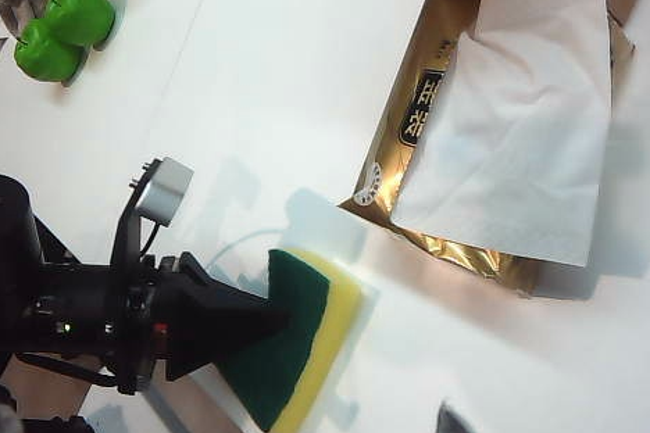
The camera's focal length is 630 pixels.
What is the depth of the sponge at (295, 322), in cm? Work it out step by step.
Physical span ≈ 11.4 cm
Endpoints: (250, 417), (325, 261)
Span in pixels = sqrt((325 - 250)^2 + (417 - 261)^2) = 173 px
Distance = focal length * physical span / span in pixels = 630 * 11.4 / 173 = 41.5 cm
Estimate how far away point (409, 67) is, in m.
0.34
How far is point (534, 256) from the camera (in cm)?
27.7
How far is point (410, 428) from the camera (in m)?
0.34
